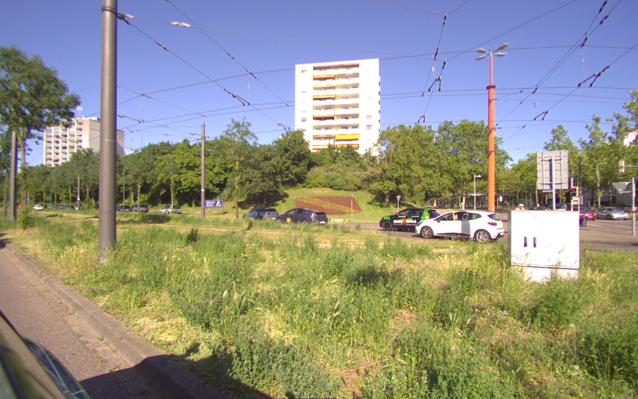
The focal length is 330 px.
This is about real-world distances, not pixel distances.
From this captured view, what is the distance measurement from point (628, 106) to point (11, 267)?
170ft

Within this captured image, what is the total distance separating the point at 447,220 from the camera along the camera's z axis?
16.0 meters

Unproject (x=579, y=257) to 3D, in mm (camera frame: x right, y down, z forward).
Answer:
(4979, 1087, 6231)

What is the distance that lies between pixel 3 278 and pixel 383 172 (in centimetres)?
4755

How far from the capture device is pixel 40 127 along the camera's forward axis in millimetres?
15796

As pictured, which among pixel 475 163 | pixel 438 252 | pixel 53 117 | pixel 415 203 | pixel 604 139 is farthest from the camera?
pixel 475 163

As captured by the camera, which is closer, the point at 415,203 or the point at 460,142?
the point at 415,203

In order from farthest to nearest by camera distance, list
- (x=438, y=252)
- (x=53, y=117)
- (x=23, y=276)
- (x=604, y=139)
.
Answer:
(x=604, y=139) > (x=53, y=117) > (x=438, y=252) > (x=23, y=276)

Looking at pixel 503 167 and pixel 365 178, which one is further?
pixel 503 167

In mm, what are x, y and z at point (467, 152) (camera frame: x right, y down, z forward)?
(32364, -9406, 70124)

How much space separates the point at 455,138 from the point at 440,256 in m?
71.4

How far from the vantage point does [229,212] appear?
49229 mm

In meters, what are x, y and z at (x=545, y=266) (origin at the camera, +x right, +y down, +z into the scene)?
(4.51, 1.28, 6.44)

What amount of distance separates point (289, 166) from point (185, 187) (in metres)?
16.3

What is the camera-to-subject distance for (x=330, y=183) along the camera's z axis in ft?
176

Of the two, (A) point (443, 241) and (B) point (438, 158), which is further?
(B) point (438, 158)

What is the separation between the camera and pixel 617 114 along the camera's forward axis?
123 feet

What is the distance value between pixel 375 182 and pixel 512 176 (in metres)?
44.7

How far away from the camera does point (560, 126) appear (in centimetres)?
5399

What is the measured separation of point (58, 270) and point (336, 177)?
4853 cm

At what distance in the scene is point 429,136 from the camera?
73.7m

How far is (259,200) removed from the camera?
51.4 metres

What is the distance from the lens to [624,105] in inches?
1443
